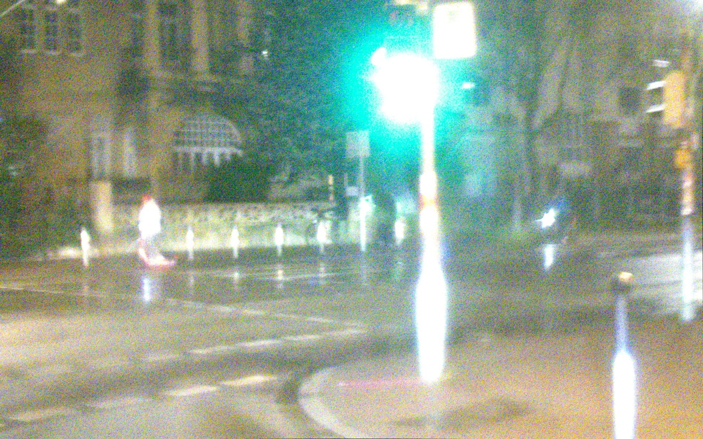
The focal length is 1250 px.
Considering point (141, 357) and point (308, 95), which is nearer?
point (141, 357)

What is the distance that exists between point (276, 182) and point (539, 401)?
3278 centimetres

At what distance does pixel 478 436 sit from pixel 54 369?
198 inches

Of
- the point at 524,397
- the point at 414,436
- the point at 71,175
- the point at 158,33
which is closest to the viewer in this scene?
the point at 414,436

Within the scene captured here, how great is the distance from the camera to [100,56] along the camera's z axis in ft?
133

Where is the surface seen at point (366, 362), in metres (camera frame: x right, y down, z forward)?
(0.16, 1.36, 11.67)

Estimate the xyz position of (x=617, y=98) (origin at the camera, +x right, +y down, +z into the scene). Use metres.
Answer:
(13.08, -5.65, 61.15)

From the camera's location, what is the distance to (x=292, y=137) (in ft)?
133

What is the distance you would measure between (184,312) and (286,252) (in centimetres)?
1675

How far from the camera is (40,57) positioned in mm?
39095

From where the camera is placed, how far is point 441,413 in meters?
9.12

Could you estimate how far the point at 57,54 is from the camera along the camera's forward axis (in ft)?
130

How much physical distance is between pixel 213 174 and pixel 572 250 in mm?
11896

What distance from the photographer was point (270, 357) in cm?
1279

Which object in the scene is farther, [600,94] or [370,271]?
[600,94]

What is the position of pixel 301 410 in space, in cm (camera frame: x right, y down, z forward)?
(-35, 144, 931)

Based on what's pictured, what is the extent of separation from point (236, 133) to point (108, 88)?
4508mm

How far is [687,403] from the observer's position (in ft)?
28.6

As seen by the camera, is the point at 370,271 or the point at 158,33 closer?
the point at 370,271

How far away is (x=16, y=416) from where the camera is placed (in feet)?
30.7

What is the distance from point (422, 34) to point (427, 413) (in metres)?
3.19

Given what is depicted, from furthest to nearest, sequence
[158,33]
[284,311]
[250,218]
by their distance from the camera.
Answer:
[158,33] > [250,218] > [284,311]

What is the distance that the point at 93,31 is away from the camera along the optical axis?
4067cm
